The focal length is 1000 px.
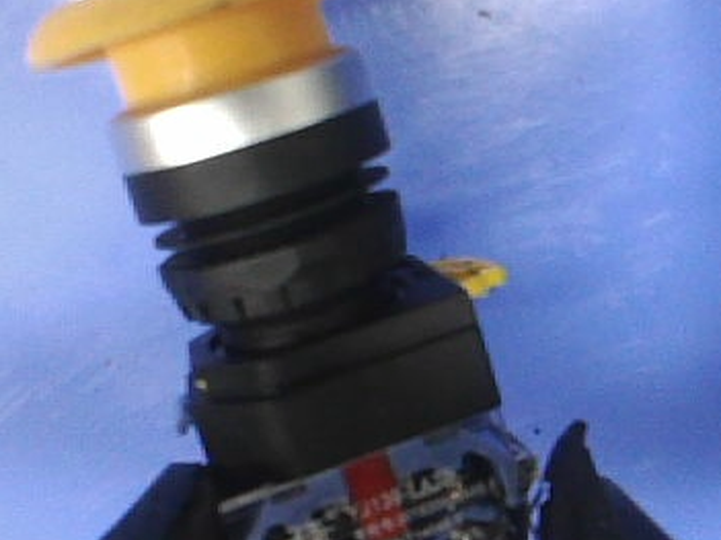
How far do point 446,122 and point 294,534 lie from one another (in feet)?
0.220

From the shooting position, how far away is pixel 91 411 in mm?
166

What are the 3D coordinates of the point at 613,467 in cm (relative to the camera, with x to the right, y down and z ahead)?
(4.2, 3.3, 16.7)

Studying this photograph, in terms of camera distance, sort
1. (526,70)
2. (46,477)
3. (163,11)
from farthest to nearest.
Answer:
(46,477) → (526,70) → (163,11)

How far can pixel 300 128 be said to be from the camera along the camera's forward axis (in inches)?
4.12

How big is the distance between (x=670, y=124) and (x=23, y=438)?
11.5 centimetres

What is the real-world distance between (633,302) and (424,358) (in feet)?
0.195

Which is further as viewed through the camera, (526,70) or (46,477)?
(46,477)

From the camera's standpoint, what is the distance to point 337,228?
10.7 cm

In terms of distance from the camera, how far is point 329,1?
0.478 ft

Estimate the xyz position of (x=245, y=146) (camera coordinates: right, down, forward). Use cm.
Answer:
(-1.2, -1.3, 10.4)

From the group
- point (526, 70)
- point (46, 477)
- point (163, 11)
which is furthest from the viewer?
point (46, 477)

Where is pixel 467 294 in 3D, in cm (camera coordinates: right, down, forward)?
(1.2, 0.3, 11.1)

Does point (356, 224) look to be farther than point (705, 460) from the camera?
No

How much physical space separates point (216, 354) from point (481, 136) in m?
0.057

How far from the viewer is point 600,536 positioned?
0.099 m

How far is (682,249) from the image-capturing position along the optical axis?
6.08 inches

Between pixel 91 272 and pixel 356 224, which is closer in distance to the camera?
pixel 356 224

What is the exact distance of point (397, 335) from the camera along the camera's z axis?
109mm

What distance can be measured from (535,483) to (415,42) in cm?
6.6

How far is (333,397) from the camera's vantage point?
10.9 centimetres

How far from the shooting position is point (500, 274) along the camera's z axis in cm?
12.5

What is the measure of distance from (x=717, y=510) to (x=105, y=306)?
10.7cm
